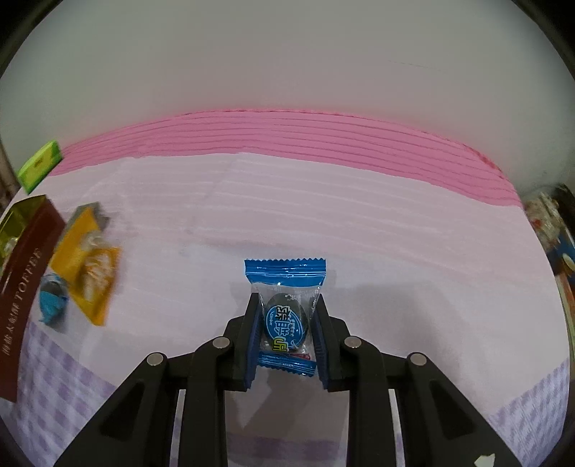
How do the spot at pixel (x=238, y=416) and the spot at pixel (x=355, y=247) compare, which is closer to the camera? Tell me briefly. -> The spot at pixel (x=238, y=416).
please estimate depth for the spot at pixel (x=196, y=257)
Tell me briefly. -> The spot at pixel (x=196, y=257) sits about 14 cm away.
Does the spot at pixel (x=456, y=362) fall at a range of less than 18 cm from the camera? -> Yes
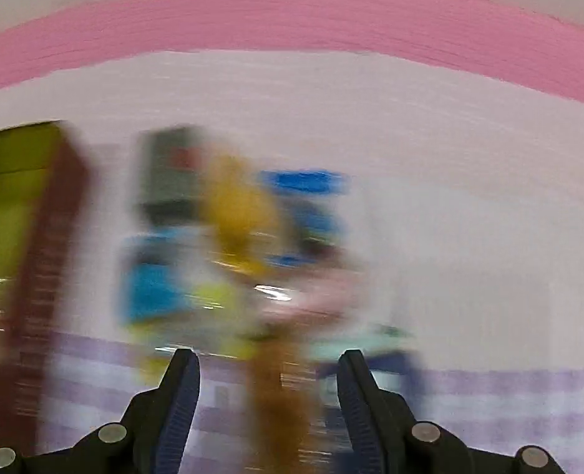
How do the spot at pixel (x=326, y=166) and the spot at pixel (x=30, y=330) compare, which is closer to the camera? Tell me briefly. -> The spot at pixel (x=30, y=330).
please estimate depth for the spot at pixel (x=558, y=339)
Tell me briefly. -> The spot at pixel (x=558, y=339) sits about 17 cm away.
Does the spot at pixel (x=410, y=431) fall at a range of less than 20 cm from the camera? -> Yes
